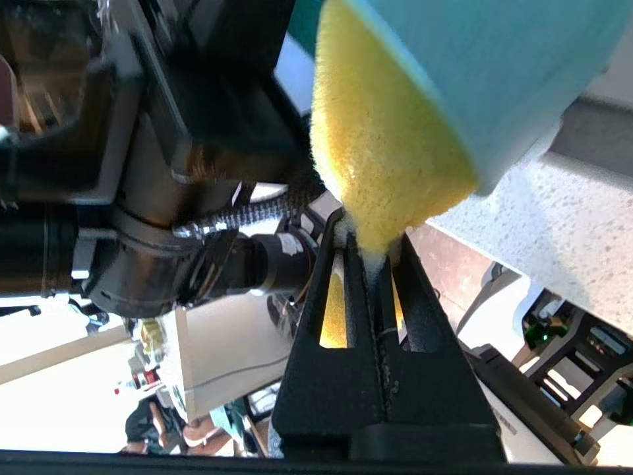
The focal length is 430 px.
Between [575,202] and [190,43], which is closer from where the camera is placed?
[190,43]

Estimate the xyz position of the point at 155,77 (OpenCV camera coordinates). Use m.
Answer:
(-0.051, -0.051, 0.135)

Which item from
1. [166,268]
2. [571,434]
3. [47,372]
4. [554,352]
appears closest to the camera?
[166,268]

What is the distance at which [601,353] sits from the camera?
0.886 metres

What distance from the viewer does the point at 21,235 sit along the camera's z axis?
16.5cm

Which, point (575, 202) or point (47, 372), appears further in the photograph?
point (47, 372)

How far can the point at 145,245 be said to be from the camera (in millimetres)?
185

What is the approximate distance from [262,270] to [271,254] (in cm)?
2.5

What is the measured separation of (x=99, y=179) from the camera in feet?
0.535

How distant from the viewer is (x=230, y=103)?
14.0 cm

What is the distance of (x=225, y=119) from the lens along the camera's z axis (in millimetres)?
133

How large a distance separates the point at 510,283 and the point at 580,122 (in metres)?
0.731

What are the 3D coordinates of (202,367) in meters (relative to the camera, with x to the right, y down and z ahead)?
(-0.438, 0.502, 1.643)

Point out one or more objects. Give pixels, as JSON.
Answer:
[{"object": "bowl", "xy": [479, 73]}, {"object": "sponge", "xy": [380, 152]}]

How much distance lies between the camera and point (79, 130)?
6.13 inches

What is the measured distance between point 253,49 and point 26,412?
13.291 feet

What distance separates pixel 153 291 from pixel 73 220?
50 mm

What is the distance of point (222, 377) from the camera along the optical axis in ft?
5.247
